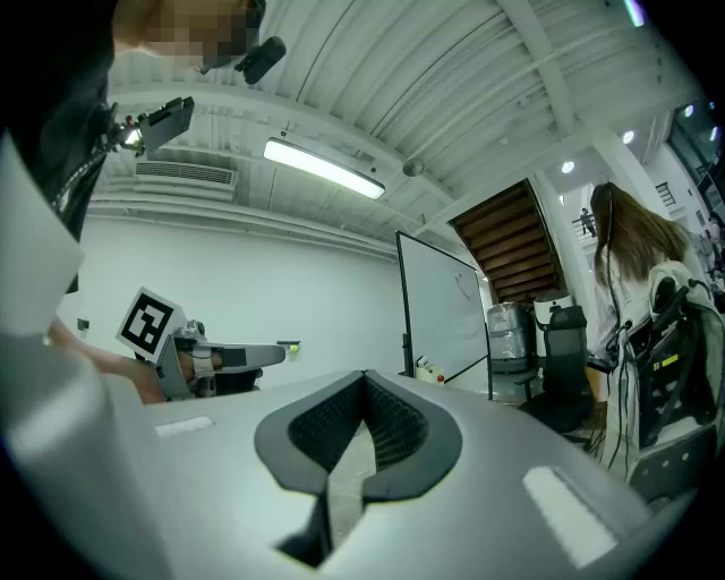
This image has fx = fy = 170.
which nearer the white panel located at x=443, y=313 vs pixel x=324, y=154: the white panel located at x=443, y=313
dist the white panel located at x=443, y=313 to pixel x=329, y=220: 7.7 ft
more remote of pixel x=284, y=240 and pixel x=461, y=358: pixel x=284, y=240
